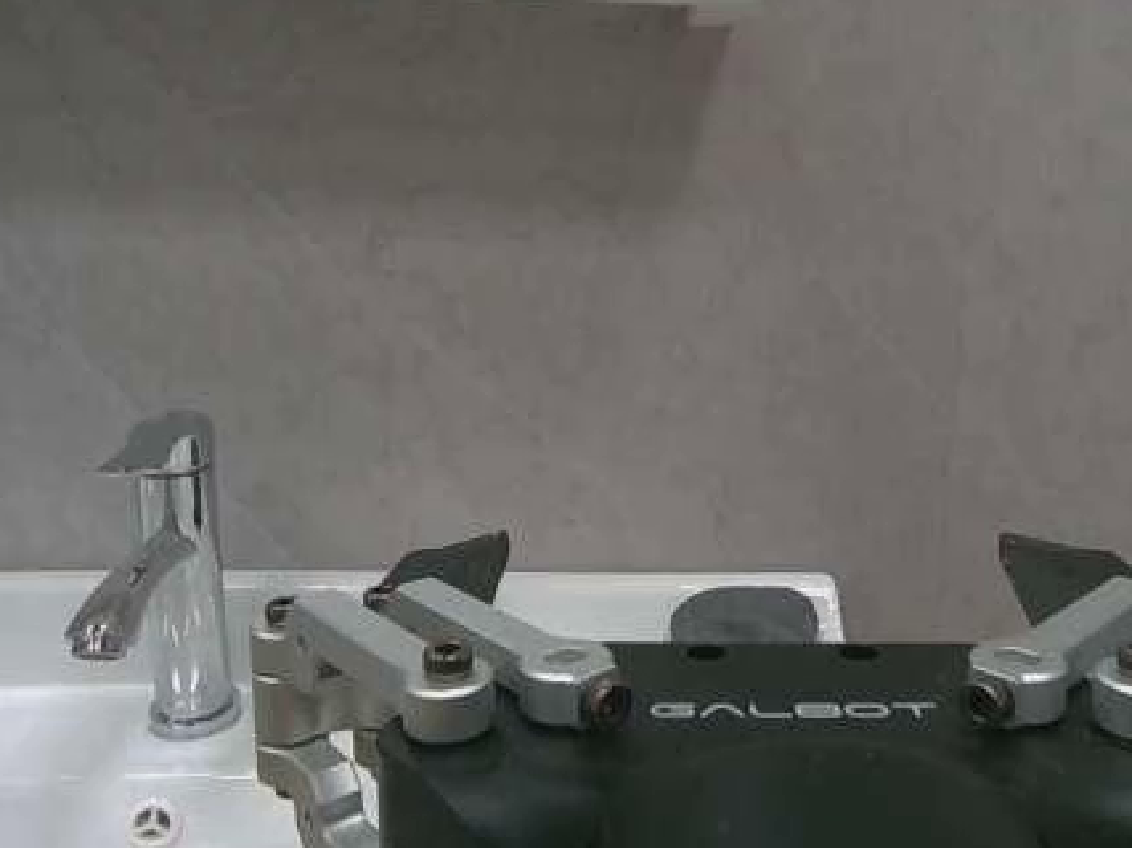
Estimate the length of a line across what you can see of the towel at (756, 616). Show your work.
True size ≈ 9.0 cm
Opposite edges: (672, 616), (817, 616)
Size in the image = 817 - 672 = 145 px
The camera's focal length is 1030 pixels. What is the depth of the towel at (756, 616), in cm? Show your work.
Distance = focal length · true size / size in the image = 1030 · 9.0 / 145 = 63.9 cm
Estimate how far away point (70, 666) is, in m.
0.633
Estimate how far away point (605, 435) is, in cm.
67.5
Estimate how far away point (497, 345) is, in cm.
65.8
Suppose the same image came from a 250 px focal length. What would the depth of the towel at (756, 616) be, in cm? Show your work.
Distance = focal length · true size / size in the image = 250 · 9.0 / 145 = 15.5 cm
